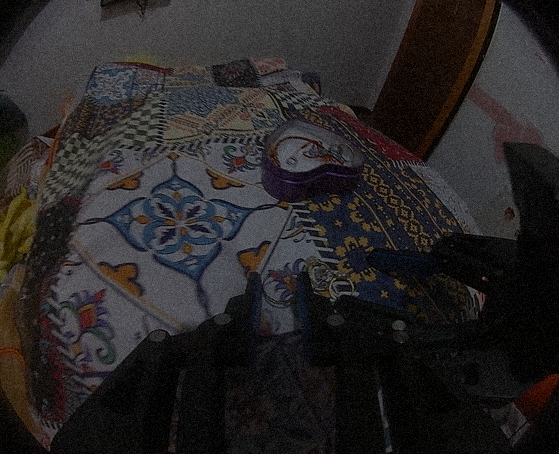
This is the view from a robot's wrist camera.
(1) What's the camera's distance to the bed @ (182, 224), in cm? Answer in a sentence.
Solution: Measured from the camera, the bed @ (182, 224) is 15.1 cm away.
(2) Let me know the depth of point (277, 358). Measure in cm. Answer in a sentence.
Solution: In this image, the depth of point (277, 358) is roughly 9.3 cm.
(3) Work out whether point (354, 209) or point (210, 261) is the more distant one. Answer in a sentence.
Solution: Given point (354, 209) and point (210, 261), the farther one from the lens is point (354, 209).
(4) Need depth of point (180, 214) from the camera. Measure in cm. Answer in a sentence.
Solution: The estimated depth of point (180, 214) from the camera is 15.7 cm.
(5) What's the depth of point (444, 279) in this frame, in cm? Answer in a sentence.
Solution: In this image, the depth of point (444, 279) is roughly 15.4 cm.
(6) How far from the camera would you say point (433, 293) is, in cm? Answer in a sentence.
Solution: Point (433, 293) appears at a camera distance of 14.5 cm.
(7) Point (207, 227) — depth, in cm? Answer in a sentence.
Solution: The camera is separated from point (207, 227) by 15.5 cm.
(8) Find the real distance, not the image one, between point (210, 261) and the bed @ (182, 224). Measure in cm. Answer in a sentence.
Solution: The estimated distance from the bed @ (182, 224) to point (210, 261) is 4.5 cm.
